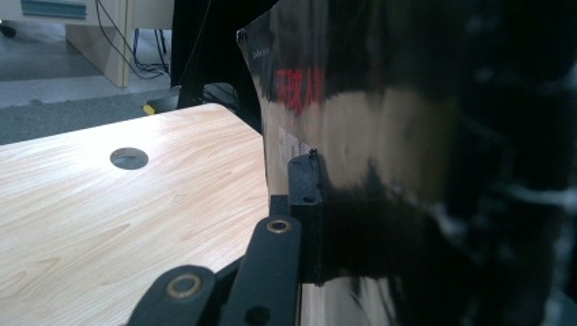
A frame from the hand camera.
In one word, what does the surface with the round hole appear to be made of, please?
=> Wood
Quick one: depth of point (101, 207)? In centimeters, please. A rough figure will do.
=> 35 cm.
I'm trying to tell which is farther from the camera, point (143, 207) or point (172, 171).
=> Point (172, 171).
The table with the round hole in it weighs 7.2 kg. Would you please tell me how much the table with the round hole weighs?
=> 7.2 kg
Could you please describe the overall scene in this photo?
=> A black gripper is up against a large, dark, glossy object with some red markings, which fills much of the right side of the view. To the left is a light wood-grain table with a round hole in it. Behind it are a grey floor, some cables and other furniture.
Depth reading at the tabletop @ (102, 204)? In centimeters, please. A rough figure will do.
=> 35 cm.
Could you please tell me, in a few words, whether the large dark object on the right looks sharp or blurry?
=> Mostly blurry
